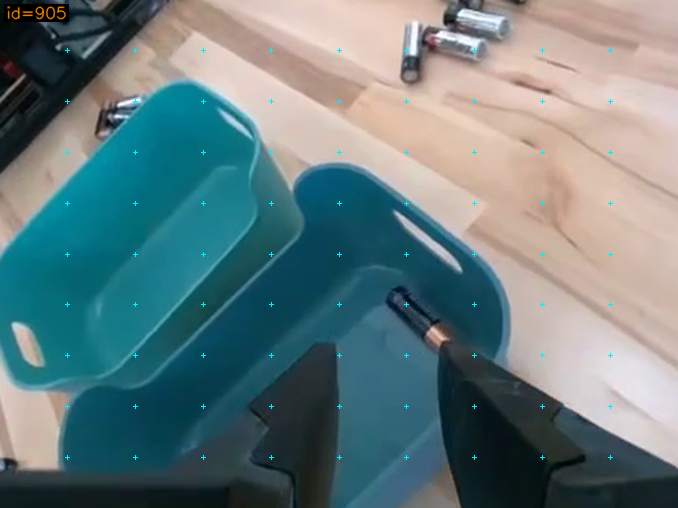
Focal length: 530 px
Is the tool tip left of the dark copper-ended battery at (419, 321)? Yes.
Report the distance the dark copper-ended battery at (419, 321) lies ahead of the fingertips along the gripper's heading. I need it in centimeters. 15.6cm.
